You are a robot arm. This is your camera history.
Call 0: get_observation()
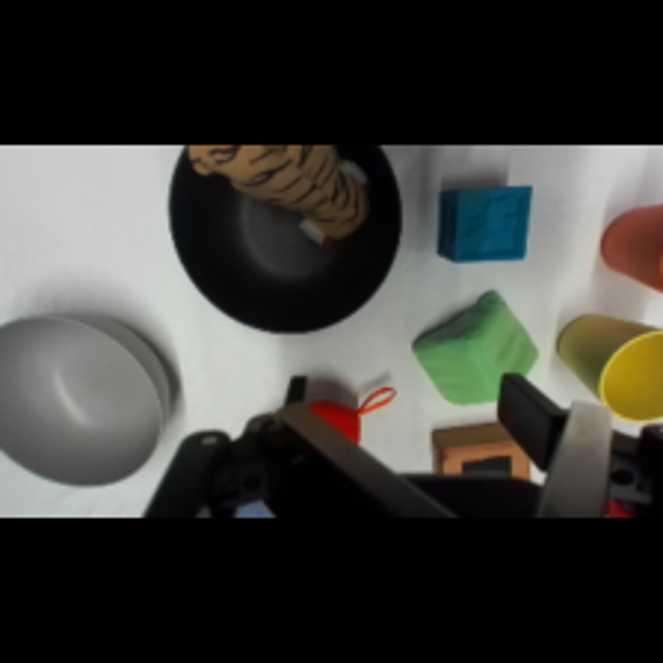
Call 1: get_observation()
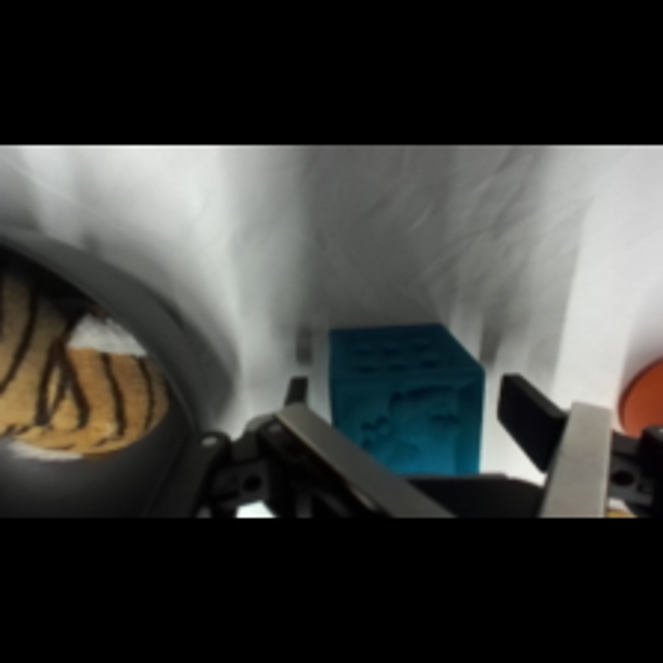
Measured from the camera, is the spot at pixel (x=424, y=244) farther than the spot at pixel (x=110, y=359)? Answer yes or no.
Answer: Yes.
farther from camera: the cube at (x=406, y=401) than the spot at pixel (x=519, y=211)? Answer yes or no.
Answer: No.
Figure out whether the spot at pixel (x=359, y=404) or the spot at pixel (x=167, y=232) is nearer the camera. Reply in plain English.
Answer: That's the spot at pixel (x=359, y=404).
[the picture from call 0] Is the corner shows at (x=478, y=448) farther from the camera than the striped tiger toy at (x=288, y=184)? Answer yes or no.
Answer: Yes.
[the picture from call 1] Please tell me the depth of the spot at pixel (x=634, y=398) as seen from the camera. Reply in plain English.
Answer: Depth: 7.1 inches.
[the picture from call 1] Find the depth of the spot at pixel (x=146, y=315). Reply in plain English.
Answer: The camera is 4.9 inches from the spot at pixel (x=146, y=315).
